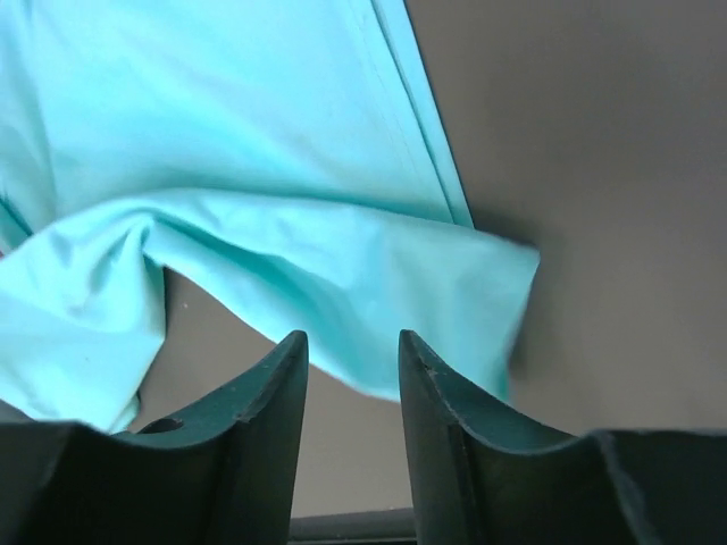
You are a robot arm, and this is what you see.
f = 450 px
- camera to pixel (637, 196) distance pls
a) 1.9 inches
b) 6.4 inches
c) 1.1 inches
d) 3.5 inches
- b)
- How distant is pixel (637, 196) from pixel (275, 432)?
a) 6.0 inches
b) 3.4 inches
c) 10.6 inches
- a)
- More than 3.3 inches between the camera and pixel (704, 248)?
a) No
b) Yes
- b)
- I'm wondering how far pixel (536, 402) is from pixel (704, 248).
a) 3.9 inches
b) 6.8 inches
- a)
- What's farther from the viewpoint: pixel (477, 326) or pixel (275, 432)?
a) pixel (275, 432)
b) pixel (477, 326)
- b)
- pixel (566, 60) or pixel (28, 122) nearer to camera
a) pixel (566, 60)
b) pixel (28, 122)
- a)
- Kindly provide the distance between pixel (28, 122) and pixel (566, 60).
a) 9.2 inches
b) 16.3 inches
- b)
